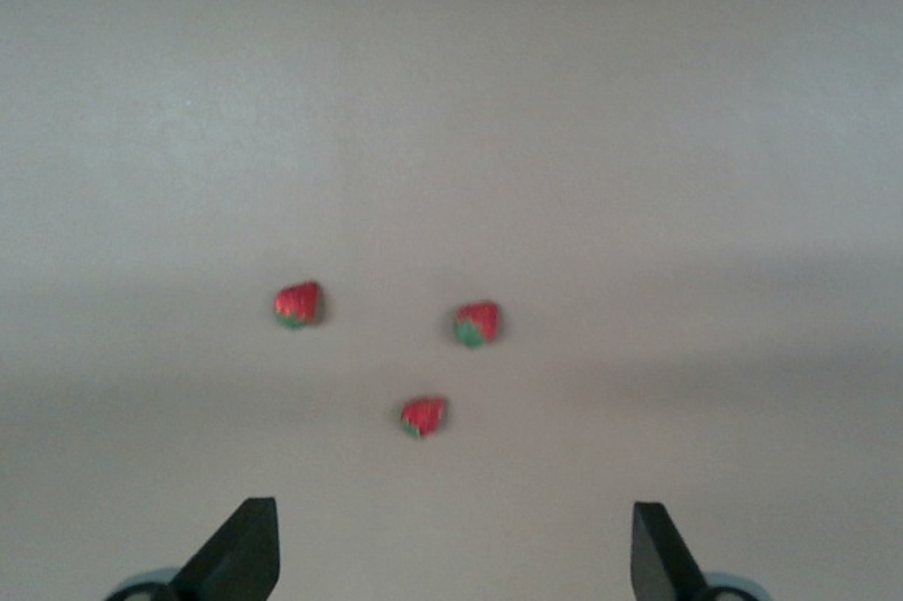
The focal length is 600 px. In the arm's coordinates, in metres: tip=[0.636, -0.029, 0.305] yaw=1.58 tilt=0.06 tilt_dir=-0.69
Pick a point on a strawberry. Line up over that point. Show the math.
Strawberry: at (477, 320)
Spot straight below the gripper: (499, 309)
Error right in the picture ≈ -0.015 m
Error up in the picture ≈ -0.005 m
Picture right, in the arm's axes = (cos(yaw), sin(yaw)) = (cos(1.58), sin(1.58)) = (-0.009, 1.000)
Picture up, in the arm's axes = (-sin(yaw), cos(yaw)) = (-1.000, -0.009)
Move = error right × picture right + error up × picture up = -0.015 × (-0.009, 1.000) + (-0.005) × (-1.000, -0.009) = (0.005, -0.015) m
Goal = tip + move = (0.636, -0.029) + (0.005, -0.015) = (0.641, -0.044) m
Length of the move = √(0.005² + (-0.015)²) = 0.016 m
Lined up already (within 0.02 m)? 0.016 < 0.02, so yes
